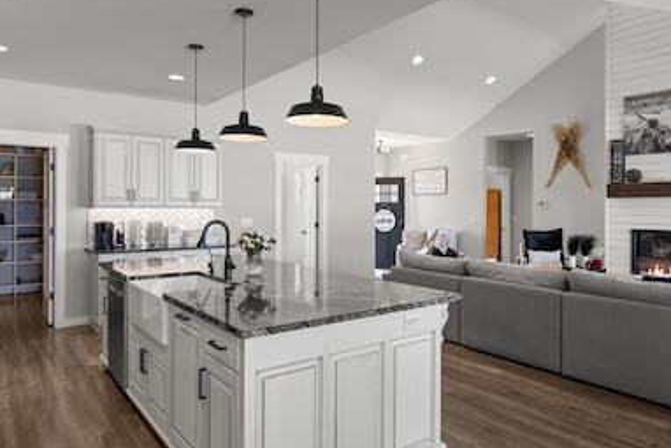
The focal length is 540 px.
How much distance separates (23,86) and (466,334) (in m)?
5.36

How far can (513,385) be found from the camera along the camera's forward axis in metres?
4.03

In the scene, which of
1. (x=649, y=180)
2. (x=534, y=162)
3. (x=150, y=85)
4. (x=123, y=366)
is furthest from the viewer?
(x=534, y=162)

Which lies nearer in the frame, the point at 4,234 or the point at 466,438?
the point at 466,438

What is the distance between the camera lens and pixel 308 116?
3232 millimetres

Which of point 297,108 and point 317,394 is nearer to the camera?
point 317,394

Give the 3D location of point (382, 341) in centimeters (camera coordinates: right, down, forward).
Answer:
(22, 56, 255)

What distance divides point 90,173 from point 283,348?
15.6 feet

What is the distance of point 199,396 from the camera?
252cm

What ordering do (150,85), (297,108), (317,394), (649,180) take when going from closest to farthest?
(317,394)
(297,108)
(150,85)
(649,180)

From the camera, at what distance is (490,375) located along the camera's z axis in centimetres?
428

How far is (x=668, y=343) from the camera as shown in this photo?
3.51 m

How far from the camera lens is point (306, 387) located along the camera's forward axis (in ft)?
7.57

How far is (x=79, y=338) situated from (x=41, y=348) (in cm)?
44

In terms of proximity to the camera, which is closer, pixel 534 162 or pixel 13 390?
pixel 13 390

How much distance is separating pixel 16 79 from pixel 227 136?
3309 mm

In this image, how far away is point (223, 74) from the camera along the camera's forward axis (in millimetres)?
5462

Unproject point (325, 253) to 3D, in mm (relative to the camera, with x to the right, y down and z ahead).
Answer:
(-140, 452, 8260)

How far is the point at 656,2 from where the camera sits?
6.02 meters

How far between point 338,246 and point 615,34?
5287mm

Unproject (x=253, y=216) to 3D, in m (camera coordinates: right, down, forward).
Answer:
(-1.14, -0.11, 7.59)

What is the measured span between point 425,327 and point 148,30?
3.10m

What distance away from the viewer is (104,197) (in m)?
6.06
